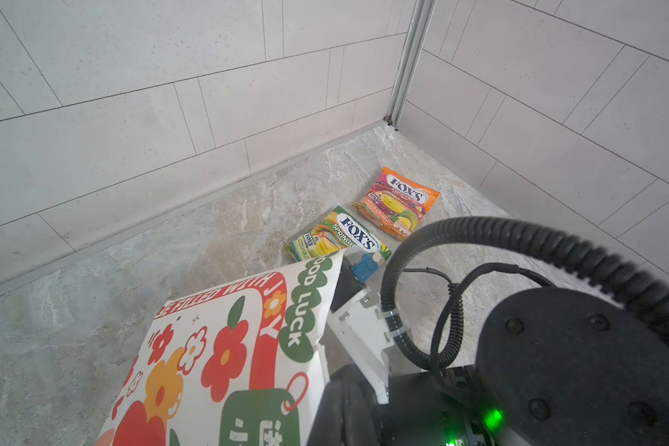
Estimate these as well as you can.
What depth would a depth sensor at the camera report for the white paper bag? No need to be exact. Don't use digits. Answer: Nineteen centimetres
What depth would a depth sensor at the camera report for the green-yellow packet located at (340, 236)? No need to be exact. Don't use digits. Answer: Forty-nine centimetres
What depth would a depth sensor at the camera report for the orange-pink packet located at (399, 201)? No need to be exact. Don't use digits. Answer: Fifty-five centimetres
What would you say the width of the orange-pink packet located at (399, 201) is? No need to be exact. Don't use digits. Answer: Twelve centimetres
